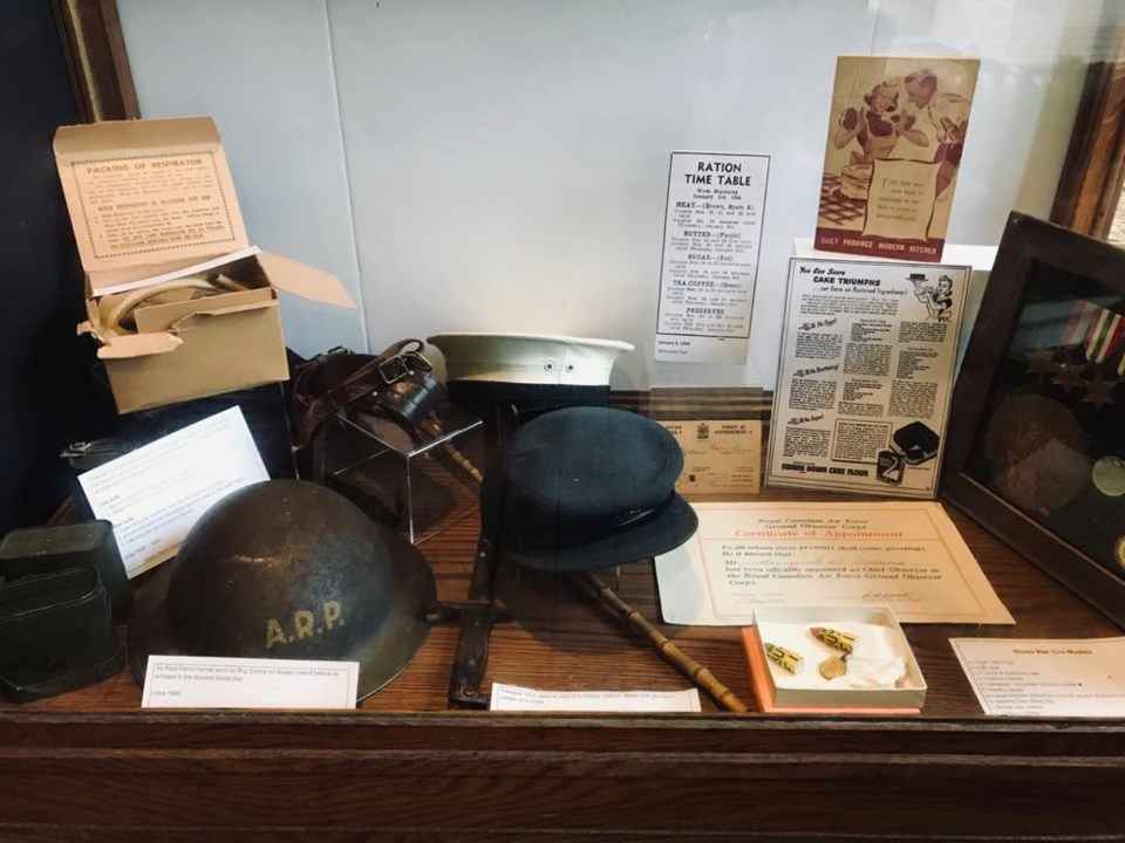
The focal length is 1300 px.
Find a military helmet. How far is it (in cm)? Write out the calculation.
Position in the image: (287, 586)
Edge pixels: (140, 593), (433, 586)
Size in pixels = sqrt((433 - 140)**2 + (593 - 586)**2) = 293 px
Actual size ~ 29.4 cm
Depth = focal length * actual size / size in pixels = 1300 * 29.4 / 293 = 130.4 cm
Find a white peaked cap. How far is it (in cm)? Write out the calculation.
Position in the image: (527, 358)
Edge pixels: (427, 340), (631, 349)
Size in pixels = sqrt((631 - 427)**2 + (349 - 340)**2) = 204 px
Actual size ~ 24.2 cm
Depth = focal length * actual size / size in pixels = 1300 * 24.2 / 204 = 154.2 cm
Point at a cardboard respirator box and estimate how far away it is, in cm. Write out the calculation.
Position in the image: (164, 244)
Edge pixels: (108, 122), (234, 389)
Size in pixels = sqrt((234 - 108)**2 + (389 - 122)**2) = 295 px
Actual size ~ 32.7 cm
Depth = focal length * actual size / size in pixels = 1300 * 32.7 / 295 = 144.1 cm
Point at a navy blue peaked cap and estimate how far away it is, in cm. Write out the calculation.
Position in the image: (592, 491)
Edge pixels: (505, 493), (674, 488)
Size in pixels = sqrt((674 - 505)**2 + (493 - 488)**2) = 169 px
Actual size ~ 18.2 cm
Depth = focal length * actual size / size in pixels = 1300 * 18.2 / 169 = 140.0 cm
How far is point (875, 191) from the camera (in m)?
1.455
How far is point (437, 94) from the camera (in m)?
1.539
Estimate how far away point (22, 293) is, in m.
1.437
